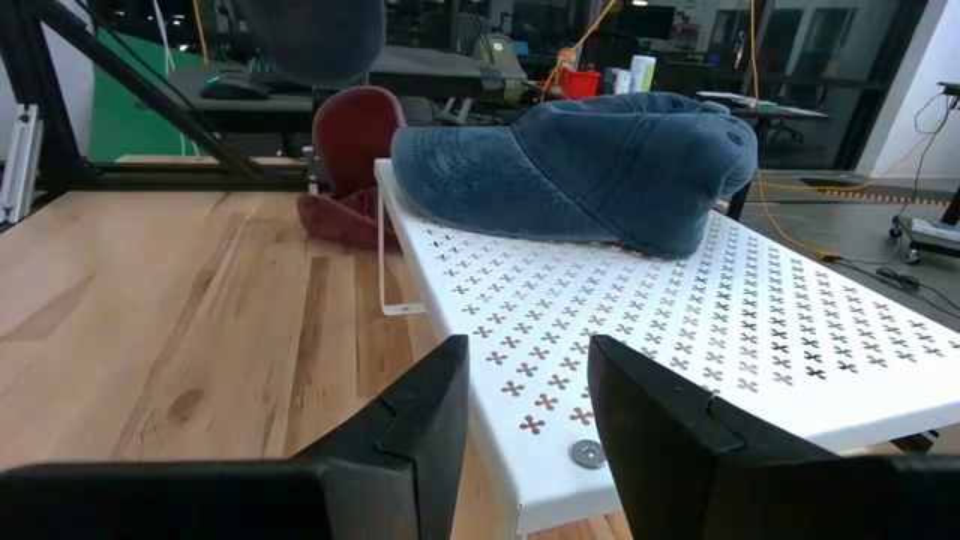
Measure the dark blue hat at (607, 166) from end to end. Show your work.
Physical size: about 19.1 cm
Edges: (395, 138), (743, 185)
Size in pixels = sqrt((743 - 395)^2 + (185 - 138)^2) = 351 px
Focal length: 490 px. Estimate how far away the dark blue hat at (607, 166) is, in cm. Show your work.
Depth = focal length * physical size / size in pixels = 490 * 19.1 / 351 = 26.7 cm
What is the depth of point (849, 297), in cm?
21.8
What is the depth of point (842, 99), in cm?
429.1
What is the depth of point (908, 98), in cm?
390.9
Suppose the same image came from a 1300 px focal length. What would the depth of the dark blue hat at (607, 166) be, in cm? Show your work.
Depth = focal length * physical size / size in pixels = 1300 * 19.1 / 351 = 70.7 cm
